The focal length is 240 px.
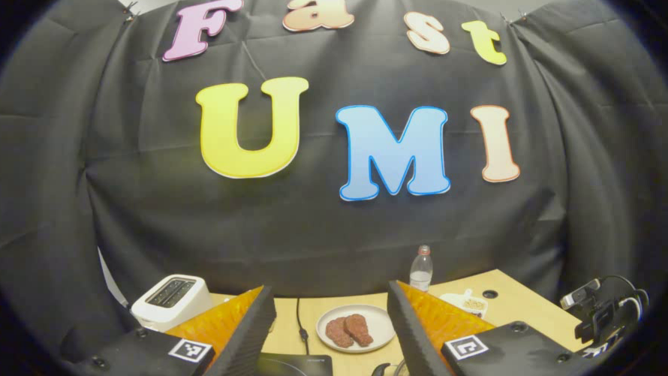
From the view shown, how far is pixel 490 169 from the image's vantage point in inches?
28.78

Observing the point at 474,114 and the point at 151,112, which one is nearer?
the point at 151,112

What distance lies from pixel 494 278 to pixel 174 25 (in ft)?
5.596

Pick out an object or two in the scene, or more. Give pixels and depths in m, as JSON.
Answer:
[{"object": "toaster", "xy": [170, 296], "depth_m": 0.433}]

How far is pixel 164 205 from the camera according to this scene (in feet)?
2.100

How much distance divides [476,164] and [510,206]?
252 millimetres

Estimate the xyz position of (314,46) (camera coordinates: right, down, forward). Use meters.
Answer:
(-0.059, -0.543, 0.677)

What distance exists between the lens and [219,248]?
68.3 centimetres

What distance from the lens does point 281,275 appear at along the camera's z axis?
0.717 meters

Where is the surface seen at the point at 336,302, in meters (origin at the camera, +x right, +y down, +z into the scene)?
(0.012, 0.418, 0.693)

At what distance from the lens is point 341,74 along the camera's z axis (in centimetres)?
69.1

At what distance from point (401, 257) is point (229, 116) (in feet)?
2.459

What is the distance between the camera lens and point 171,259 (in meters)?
0.668

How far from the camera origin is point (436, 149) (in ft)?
2.364

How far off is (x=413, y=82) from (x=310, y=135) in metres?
0.412

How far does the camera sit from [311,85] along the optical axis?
2.249ft
